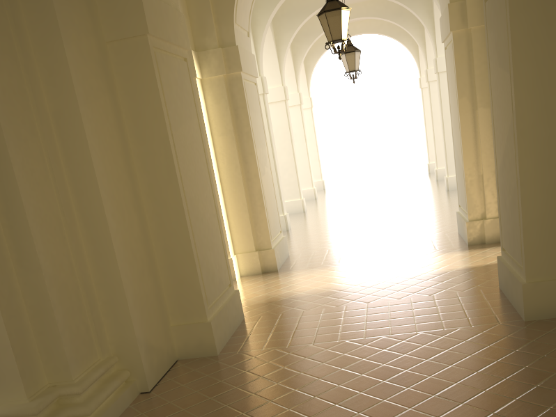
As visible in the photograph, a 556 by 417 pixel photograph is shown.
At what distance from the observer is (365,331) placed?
23.2 ft

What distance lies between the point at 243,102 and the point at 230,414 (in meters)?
6.98

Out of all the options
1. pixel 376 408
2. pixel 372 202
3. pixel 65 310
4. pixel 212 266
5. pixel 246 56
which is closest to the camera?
pixel 376 408

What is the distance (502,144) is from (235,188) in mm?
5405

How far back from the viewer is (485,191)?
10.7 m

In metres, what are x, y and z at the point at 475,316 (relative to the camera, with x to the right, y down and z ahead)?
(2.29, 1.24, 6.91)

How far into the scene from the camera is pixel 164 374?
6.74 meters

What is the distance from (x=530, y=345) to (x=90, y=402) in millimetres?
4223

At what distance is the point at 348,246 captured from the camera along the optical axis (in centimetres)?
1276

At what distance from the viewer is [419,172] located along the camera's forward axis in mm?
28714

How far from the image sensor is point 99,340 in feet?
19.8

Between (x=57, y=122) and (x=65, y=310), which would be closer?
(x=65, y=310)

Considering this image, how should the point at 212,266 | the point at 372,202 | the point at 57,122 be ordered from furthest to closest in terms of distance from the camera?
the point at 372,202 > the point at 212,266 > the point at 57,122

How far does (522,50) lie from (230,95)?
6.02 meters

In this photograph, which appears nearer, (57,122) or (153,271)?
(57,122)

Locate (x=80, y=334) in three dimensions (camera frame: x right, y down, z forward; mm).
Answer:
(-1894, 1202, 5796)

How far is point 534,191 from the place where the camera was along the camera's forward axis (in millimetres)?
6344

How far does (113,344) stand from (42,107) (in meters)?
2.36

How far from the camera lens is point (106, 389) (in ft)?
18.8

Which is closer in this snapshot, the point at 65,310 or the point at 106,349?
the point at 65,310

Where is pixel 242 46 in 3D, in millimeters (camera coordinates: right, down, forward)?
(-624, -2861, 11701)

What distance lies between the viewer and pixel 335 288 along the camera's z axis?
30.7ft

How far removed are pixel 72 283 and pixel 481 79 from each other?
299 inches
